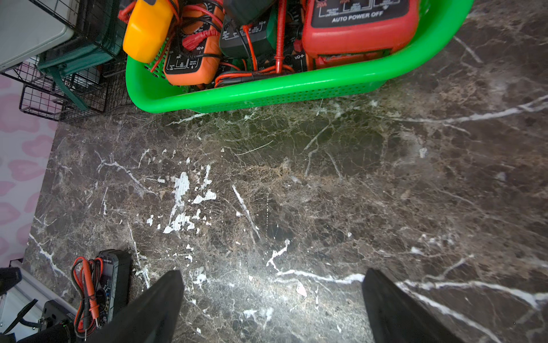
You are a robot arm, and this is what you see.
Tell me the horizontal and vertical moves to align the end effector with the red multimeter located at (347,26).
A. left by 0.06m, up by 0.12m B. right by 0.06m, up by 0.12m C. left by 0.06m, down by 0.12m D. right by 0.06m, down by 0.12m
B
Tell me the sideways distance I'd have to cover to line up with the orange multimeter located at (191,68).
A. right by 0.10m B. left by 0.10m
B
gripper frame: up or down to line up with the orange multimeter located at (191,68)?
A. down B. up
B
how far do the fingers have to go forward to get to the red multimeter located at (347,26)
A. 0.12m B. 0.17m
A
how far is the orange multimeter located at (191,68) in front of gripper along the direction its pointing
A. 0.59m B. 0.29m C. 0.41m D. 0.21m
D
